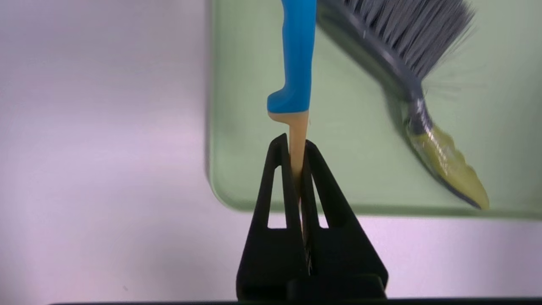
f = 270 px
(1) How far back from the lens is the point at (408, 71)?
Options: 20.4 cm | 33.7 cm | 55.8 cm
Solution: 20.4 cm
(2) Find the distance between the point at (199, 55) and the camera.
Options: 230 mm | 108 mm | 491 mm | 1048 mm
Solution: 230 mm
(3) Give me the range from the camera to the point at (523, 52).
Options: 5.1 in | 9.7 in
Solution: 9.7 in
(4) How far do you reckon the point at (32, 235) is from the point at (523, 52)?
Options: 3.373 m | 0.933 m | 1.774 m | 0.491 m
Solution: 0.491 m
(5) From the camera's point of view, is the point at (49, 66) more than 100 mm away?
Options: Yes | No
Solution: Yes
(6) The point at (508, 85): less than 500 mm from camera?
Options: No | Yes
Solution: Yes
